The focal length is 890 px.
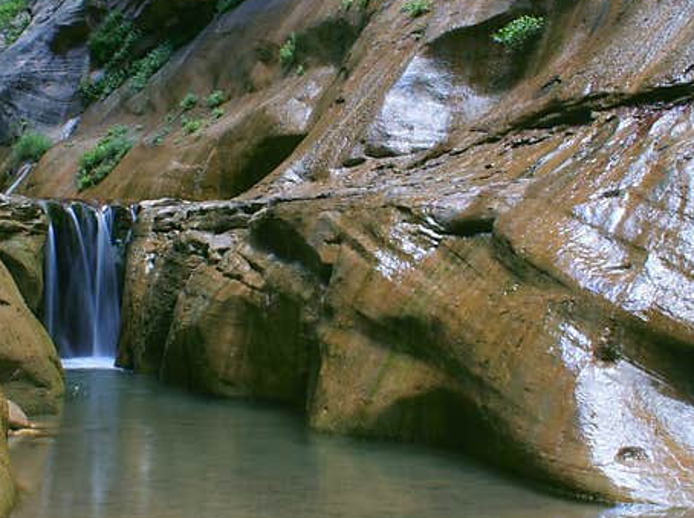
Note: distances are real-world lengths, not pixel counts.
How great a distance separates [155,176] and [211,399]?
29.0ft

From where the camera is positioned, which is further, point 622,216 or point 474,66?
point 474,66

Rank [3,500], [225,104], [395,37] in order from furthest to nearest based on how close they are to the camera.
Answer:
[225,104]
[395,37]
[3,500]

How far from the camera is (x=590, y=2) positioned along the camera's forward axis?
31.1 ft

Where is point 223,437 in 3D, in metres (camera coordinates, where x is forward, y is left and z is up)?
(7.18, 1.01, -1.47)

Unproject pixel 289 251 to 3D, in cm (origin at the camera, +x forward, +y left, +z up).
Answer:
(910, 59, 7)

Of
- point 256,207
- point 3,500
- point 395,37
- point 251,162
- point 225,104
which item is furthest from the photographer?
point 225,104

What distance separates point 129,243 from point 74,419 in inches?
213

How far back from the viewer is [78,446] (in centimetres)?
677

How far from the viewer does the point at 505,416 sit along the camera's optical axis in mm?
5819

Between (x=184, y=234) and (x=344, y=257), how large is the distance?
3.83 meters

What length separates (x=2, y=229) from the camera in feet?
39.2

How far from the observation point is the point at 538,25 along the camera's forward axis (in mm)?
9874

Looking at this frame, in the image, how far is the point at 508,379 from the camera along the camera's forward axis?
5.95m

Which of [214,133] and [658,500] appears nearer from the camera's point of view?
[658,500]

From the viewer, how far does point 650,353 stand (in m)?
5.55

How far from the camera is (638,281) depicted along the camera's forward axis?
19.1 feet

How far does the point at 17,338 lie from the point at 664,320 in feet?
20.1

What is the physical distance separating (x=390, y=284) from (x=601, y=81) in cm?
269

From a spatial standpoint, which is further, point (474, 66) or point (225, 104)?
point (225, 104)

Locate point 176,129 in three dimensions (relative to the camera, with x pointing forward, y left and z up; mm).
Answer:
(19051, 3645, 2755)

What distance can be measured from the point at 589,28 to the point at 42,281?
7862 millimetres

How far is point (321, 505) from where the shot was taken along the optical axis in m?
4.99
